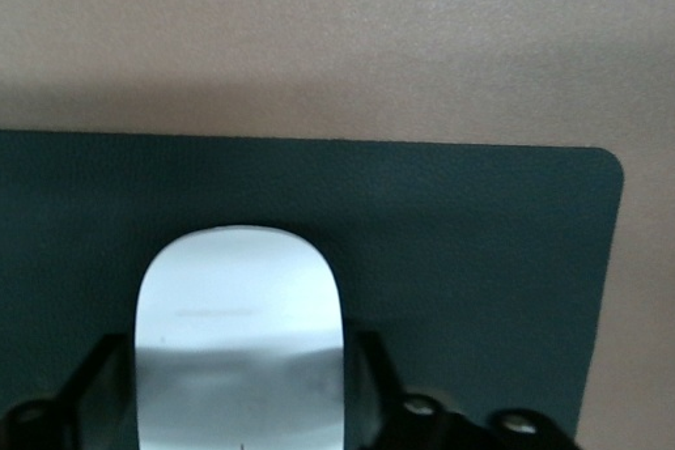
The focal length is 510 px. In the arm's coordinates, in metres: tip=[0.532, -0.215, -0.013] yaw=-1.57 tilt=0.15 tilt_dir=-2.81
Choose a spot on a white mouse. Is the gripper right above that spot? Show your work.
White mouse: at (241, 326)
Where the gripper would land: (243, 351)
Error right in the picture ≈ 0.000 m
Error up in the picture ≈ 0.021 m
Picture right, in the arm's axes = (cos(yaw), sin(yaw)) = (cos(-1.57), sin(-1.57)) = (0.001, -1.000)
Picture up, in the arm's axes = (-sin(yaw), cos(yaw)) = (1.000, 0.001)
Move = error right * picture right + error up * picture up = 0.000 * (0.001, -1.000) + 0.021 * (1.000, 0.001) = (0.021, 0.000) m
Target = tip + move = (0.532, -0.215) + (0.021, 0.000) = (0.553, -0.215) m
Length of the move = sqrt(0.021^2 + 0.000^2) = 0.021 m
Lined up (within 0.02 m)? 0.021 >= 0.02, so no
